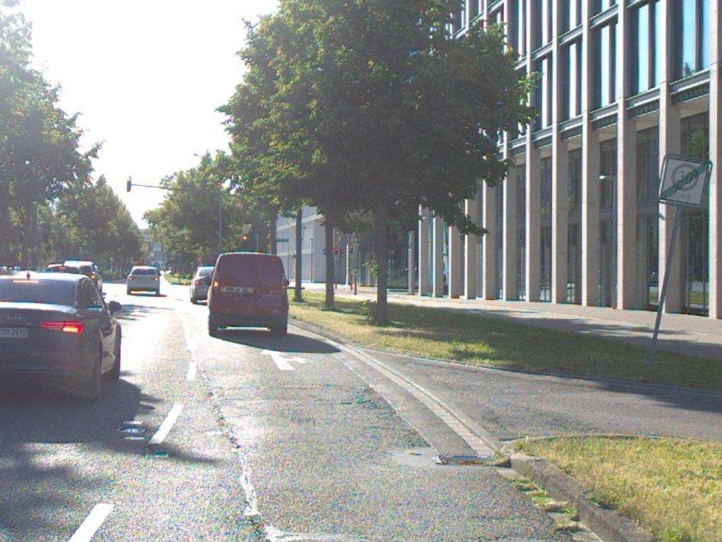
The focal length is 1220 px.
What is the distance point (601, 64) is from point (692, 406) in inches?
1393

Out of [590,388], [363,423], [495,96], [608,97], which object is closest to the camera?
[363,423]

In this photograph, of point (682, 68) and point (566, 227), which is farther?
point (566, 227)

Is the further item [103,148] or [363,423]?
[103,148]

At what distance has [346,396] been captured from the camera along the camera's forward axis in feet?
49.6

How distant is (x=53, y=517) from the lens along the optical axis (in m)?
7.58

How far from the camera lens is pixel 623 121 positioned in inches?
1753

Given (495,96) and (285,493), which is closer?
(285,493)

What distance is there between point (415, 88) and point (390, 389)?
49.1ft

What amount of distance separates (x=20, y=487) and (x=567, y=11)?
46.6 metres

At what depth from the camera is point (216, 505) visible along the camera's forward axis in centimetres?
803

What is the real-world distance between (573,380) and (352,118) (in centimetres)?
1321

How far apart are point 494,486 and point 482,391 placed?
283 inches

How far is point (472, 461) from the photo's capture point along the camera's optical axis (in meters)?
10.5

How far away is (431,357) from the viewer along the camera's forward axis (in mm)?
21053

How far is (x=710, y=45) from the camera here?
123ft

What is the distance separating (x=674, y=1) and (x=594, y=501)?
35.5 m

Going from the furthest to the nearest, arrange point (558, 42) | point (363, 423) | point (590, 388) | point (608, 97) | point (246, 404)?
1. point (558, 42)
2. point (608, 97)
3. point (590, 388)
4. point (246, 404)
5. point (363, 423)

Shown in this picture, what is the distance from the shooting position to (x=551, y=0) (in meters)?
52.2

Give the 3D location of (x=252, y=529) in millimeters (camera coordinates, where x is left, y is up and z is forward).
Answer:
(654, -1474, 7321)

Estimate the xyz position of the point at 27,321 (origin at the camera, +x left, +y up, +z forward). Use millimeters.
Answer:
(3445, -495, 12496)

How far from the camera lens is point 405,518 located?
7.84 meters

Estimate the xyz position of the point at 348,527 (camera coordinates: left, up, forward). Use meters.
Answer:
(0.08, -1.49, 7.53)
